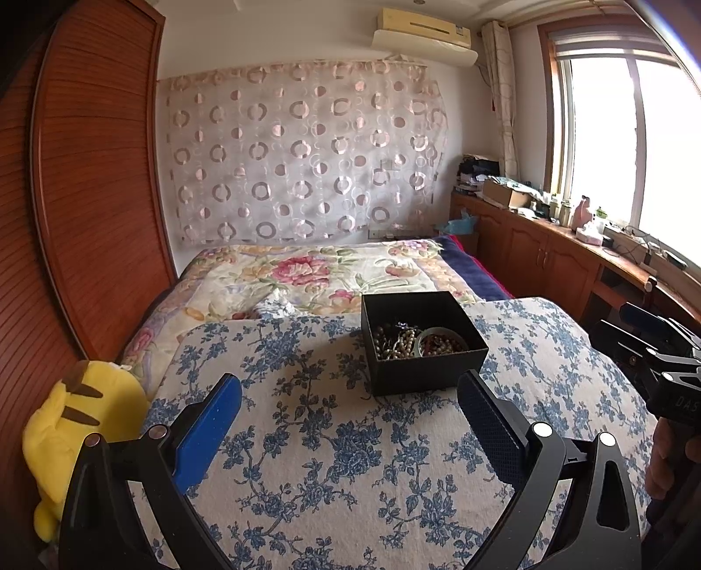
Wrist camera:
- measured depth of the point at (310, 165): 187.7 centimetres
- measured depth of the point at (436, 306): 37.2 centimetres
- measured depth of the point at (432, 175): 203.2 centimetres
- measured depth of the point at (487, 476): 18.8 centimetres
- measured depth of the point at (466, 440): 22.8 centimetres
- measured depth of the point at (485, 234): 179.9 centimetres
